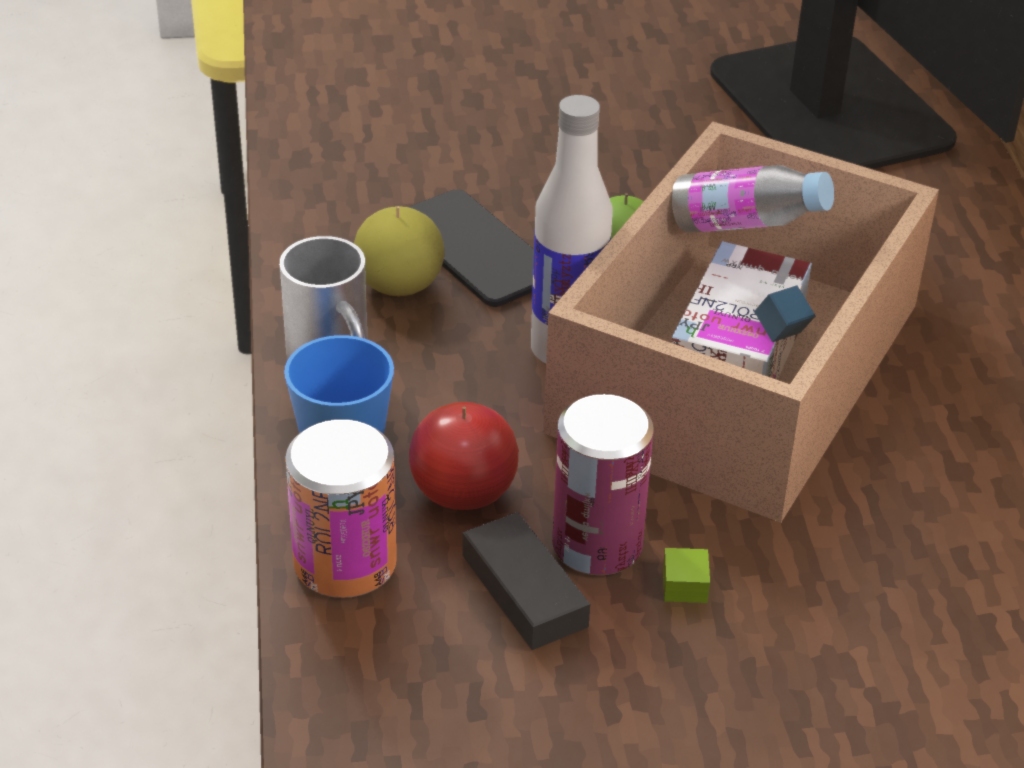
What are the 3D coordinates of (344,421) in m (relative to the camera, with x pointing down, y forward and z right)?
(0.026, 1.324, -0.117)

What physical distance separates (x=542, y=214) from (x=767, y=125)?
16.68 inches

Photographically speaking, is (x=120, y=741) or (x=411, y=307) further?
(x=120, y=741)

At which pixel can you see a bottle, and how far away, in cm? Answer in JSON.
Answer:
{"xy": [748, 198], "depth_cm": 148.8}

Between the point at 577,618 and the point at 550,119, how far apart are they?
658 mm

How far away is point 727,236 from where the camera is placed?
5.425 ft

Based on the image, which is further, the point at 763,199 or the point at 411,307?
the point at 411,307

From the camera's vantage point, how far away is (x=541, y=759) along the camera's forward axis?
124.2cm

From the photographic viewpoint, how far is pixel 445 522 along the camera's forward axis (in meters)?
1.406

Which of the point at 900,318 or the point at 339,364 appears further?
the point at 900,318

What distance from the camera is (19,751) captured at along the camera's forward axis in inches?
81.74

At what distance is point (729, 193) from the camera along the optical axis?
149.7cm

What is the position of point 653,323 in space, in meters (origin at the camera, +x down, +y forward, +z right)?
(-0.050, 1.585, 0.118)

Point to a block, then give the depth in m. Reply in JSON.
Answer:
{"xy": [686, 575], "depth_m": 1.341}

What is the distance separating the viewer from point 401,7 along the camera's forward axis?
1981mm

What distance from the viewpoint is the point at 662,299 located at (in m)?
1.601

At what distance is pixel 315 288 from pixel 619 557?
310mm

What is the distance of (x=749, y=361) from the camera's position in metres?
1.456

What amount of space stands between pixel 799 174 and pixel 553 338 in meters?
0.241
